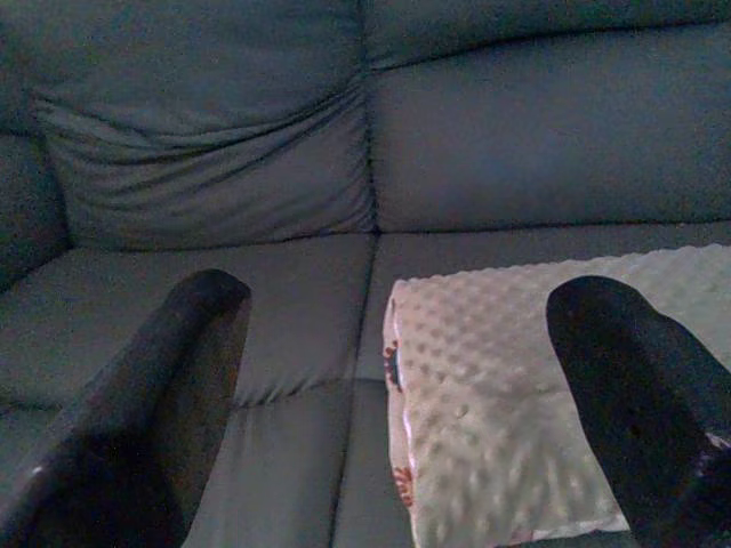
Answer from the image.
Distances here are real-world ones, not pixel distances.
> How distant is pixel <367, 168> from pixel <291, 227>?
14.6cm
> Quick one: depth of pixel <581, 247>?
60.3cm
> What's the distance from my viewpoint to pixel <377, 24>?
63.2cm
> Say the depth of pixel <191, 134>.
66.0cm
